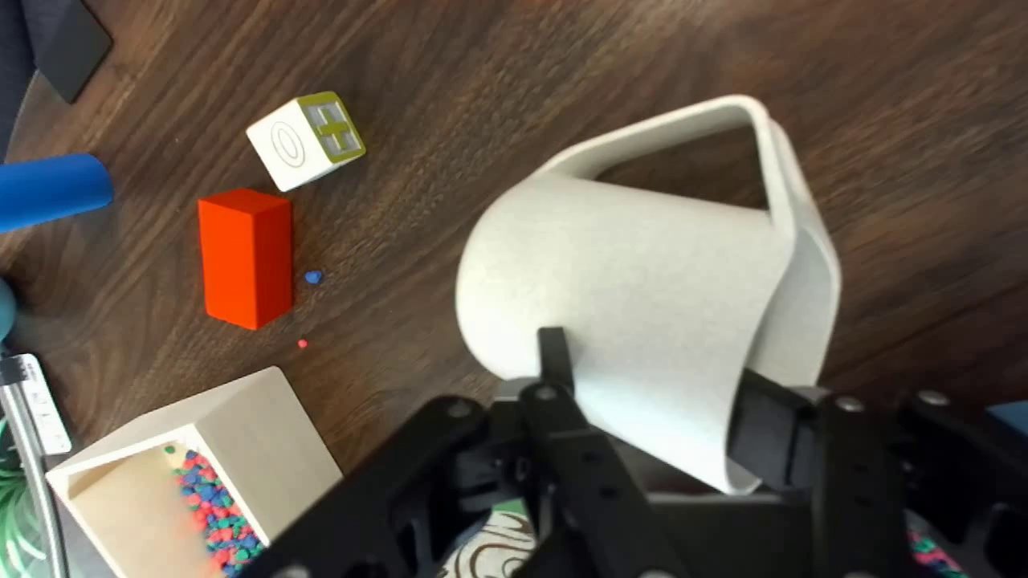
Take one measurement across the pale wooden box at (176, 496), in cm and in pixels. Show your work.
Real size ≈ 15.0 cm
Opposite edges: (94, 545), (309, 418)
Size in pixels = √((309 - 94)² + (545 - 418)²) = 250 px
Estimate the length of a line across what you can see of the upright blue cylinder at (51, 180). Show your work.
Real size ≈ 3.2 cm
Opposite edges: (48, 158), (58, 219)
Size in pixels = √((58 - 48)² + (219 - 158)²) = 62 px
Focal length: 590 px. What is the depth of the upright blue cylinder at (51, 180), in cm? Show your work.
Depth = focal length × real size / size in pixels = 590 × 3.2 / 62 = 30.5 cm
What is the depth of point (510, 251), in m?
0.18
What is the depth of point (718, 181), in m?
0.23
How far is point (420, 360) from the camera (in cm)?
31.3
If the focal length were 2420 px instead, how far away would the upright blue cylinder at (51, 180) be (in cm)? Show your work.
Depth = focal length × real size / size in pixels = 2420 × 3.2 / 62 = 124.9 cm
